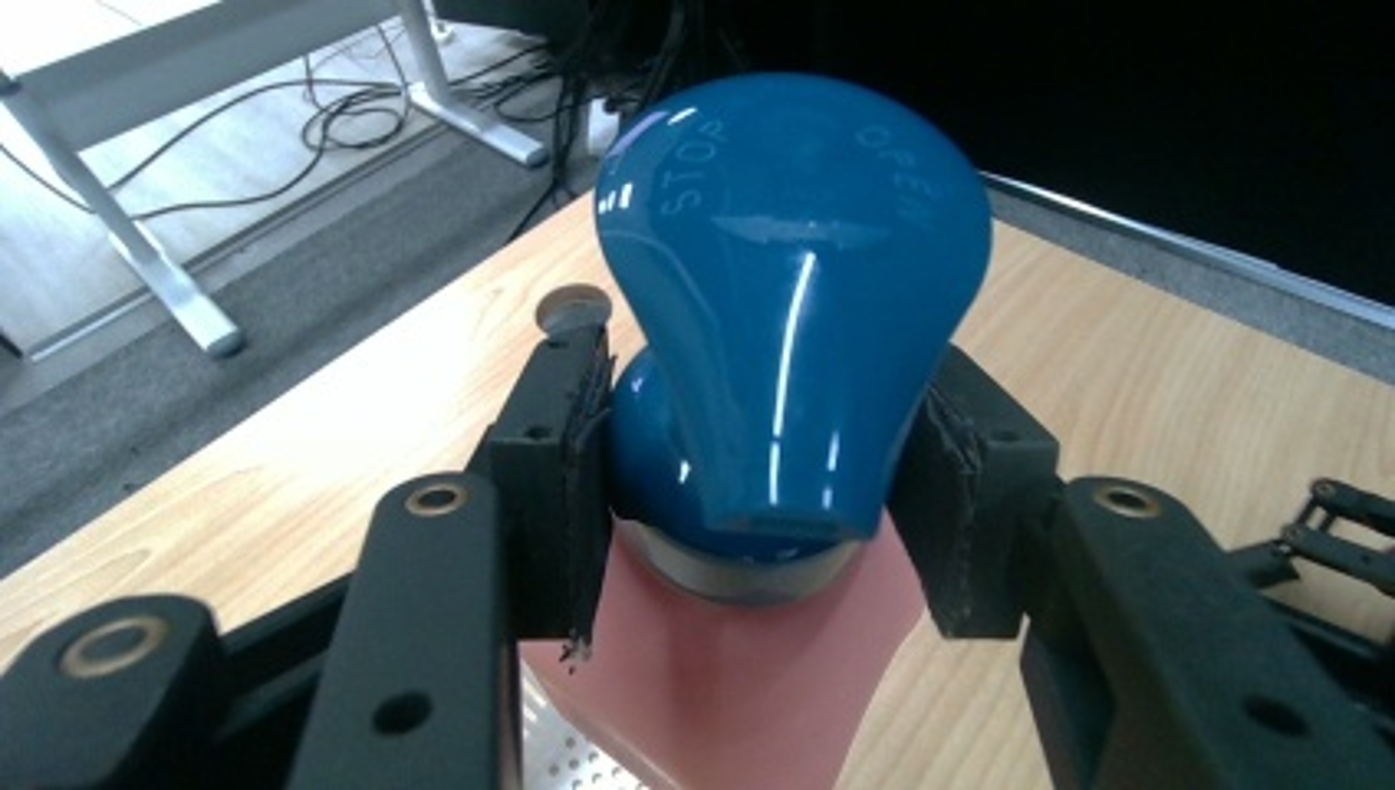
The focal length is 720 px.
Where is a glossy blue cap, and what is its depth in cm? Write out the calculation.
Position in the image: (797, 225)
Edges: (636, 317), (959, 317)
Apparent size = 959 − 636 = 323 px
True size ≈ 3.5 cm
Distance = focal length × true size ÷ apparent size = 720 × 3.5 ÷ 323 = 7.8 cm
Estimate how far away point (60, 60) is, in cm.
123.4
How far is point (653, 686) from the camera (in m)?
0.110
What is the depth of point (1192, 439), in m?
0.380
